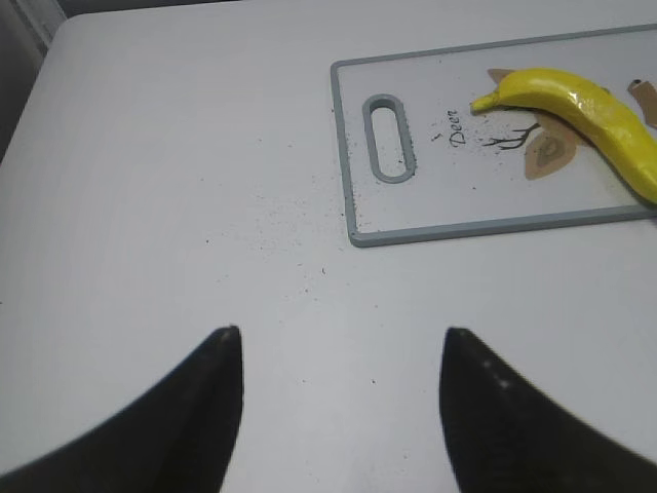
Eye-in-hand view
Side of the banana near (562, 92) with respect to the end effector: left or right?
right
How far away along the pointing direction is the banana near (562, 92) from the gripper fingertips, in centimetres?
35.7
